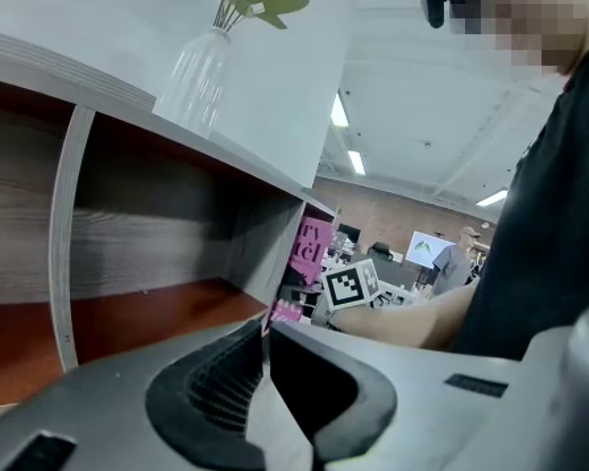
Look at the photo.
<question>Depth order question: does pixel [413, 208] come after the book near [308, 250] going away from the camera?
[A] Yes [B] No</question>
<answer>A</answer>
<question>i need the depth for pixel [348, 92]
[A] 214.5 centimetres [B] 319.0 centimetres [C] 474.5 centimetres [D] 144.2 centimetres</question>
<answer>A</answer>
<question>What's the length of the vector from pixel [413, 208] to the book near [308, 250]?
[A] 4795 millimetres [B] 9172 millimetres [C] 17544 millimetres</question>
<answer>A</answer>
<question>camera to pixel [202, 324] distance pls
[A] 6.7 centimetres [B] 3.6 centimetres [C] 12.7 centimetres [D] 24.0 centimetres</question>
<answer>D</answer>
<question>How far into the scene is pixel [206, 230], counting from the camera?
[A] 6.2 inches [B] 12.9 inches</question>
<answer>B</answer>
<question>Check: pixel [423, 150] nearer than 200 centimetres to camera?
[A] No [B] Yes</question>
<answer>A</answer>
